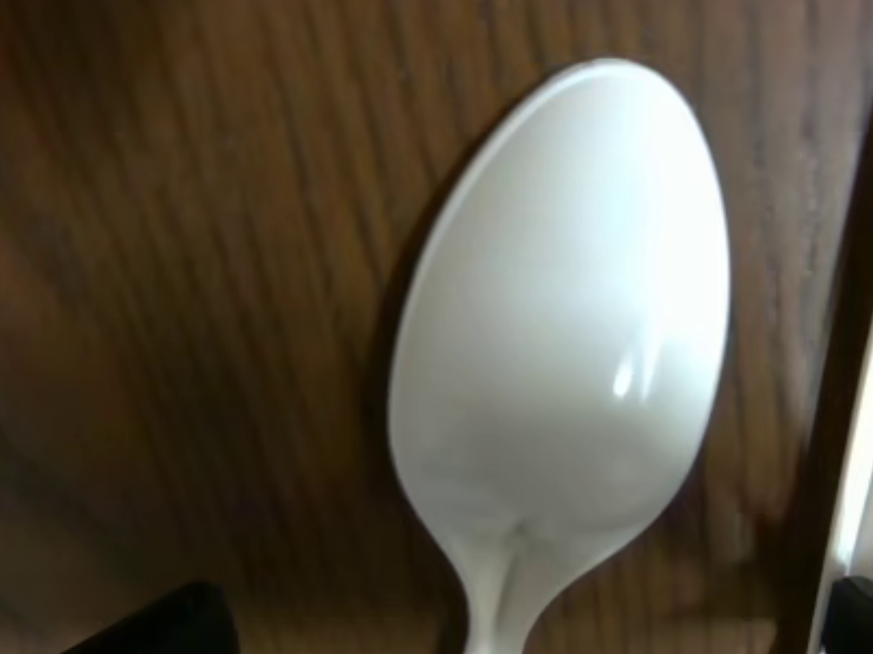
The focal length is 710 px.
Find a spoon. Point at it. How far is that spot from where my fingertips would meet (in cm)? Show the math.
Where the fingertips would meet: at (514, 638), depth ≈ 9.5 cm
Spoon: at (557, 360), depth ≈ 8.2 cm
Forward = object depth − fingertip depth = 8.2 − 9.5 = -1.3 cm
Right of the fingertips ≈ 0.5 cm
Down from the fingertips ≈ -3.7 cm
Distance = √(forward² + right² + down²) = √((-1.3)² + 0.5² + (-3.7)²) = 4.0 cm
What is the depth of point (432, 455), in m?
0.087
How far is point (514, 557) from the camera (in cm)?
9.5
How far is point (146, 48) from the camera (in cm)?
7.0
